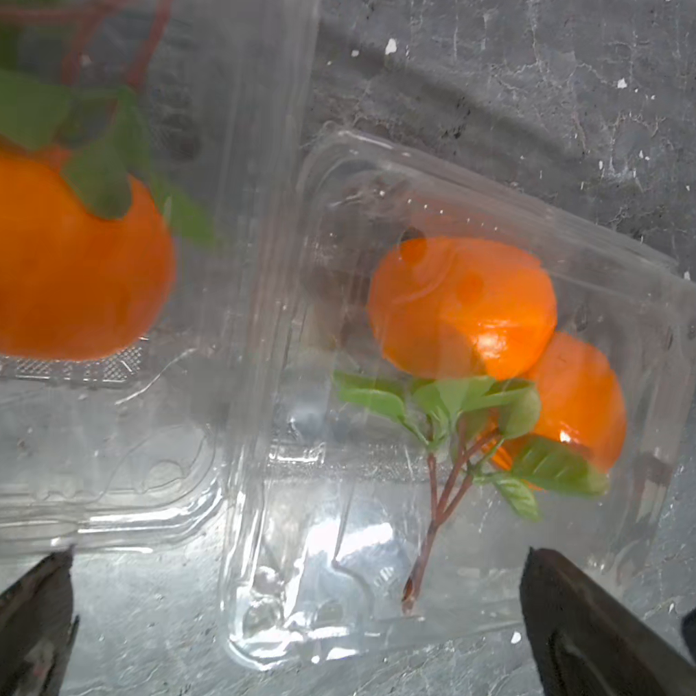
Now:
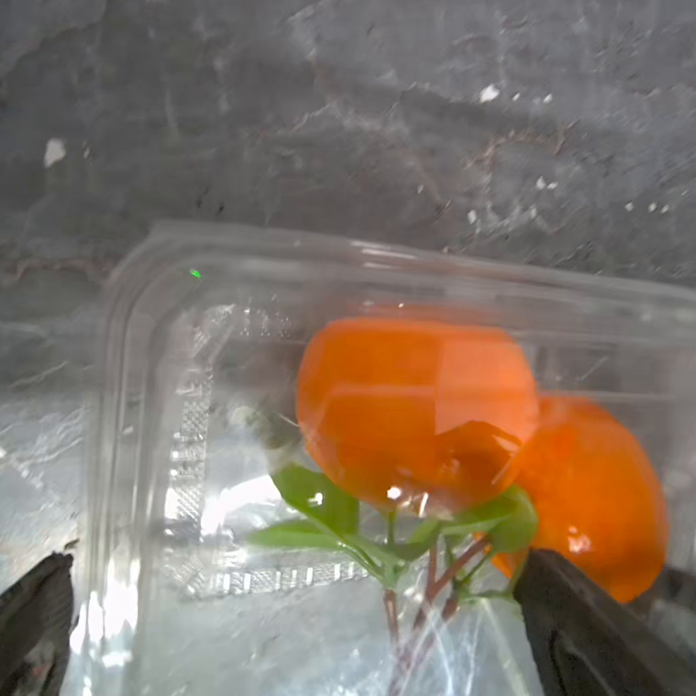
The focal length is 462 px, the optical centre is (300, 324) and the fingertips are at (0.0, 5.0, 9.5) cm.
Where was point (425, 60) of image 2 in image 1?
[592, 50]
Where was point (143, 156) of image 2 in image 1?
[436, 65]
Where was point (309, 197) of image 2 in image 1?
[516, 121]
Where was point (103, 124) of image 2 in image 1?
[419, 37]
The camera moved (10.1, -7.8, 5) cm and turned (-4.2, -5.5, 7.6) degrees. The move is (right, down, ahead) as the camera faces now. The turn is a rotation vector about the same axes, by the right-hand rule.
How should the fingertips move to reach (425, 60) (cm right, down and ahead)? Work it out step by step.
Match in image 1: (592, 50)
Lens distortion: small
Corrected for the turn = (592, 50) rotated by (4.2, 5.5, -7.6) degrees = (629, -64)
Parallax in x = 629 - 425 = 204 px
Pixels from centre = 629 - 300 = 329 px
Depth = (focal length × move right - pixels from centre × move ahead) / parallax = (462 × 10.1 - 329 × 5) / 204 = (4666.2 - 1645) / 204 = 3021.2 / 204 = 14.8 cm
Right of the camera ≈ 4.0 cm
Down from the camera ≈ -7.9 cm
From the fingertips = (right, down, depth) - fingertips = (4.0, -7.9, 14.8) - (0.0, 5.0, 9.5) = (4.0, -12.9, 5.3) cm
Is that point where the fingertips would close? no
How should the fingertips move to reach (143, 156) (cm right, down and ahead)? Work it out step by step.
Match in image 1: (436, 65)
Lens distortion: small
Corrected for the turn = (436, 65) rotated by (4.2, 5.5, -7.6) degrees = (452, -11)
Parallax in x = 452 - 143 = 309 px
Pixels from centre = 452 - 300 = 152 px
Depth = (focal length × move right - pixels from centre × move ahead) / parallax = (462 × 10.1 - 152 × 5) / 309 = (4666.2 - 760) / 309 = 3906.2 / 309 = 12.6 cm
Right of the camera ≈ -4.3 cm
Down from the camera ≈ -4.3 cm
From the fingertips = (right, down, depth) - fingertips = (-4.3, -4.3, 12.6) - (0.0, 5.0, 9.5) = (-4.3, -9.3, 3.1) cm
Is that point where the fingertips would close? no
